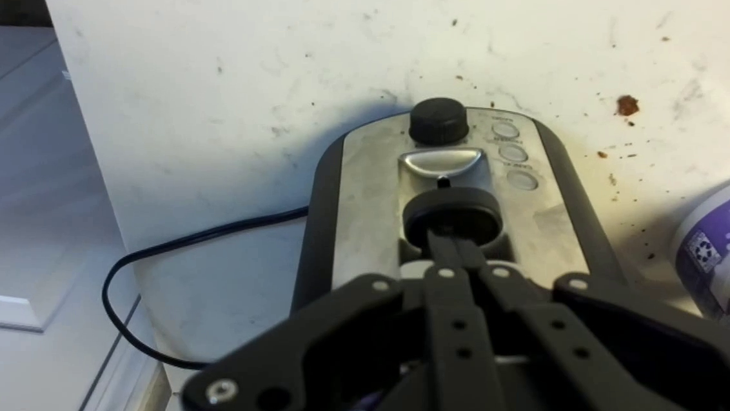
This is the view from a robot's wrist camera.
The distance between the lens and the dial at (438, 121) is 21.5 cm.
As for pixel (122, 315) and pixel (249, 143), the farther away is pixel (122, 315).
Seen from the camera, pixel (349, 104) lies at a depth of 27.3 cm.
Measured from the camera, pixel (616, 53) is 24.5 cm away.
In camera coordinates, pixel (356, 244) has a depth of 18.7 cm.
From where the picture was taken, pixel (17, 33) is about 110.5 cm away.
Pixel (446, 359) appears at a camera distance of 8.7 cm.
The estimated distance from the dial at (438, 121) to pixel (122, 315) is 52.2 cm.
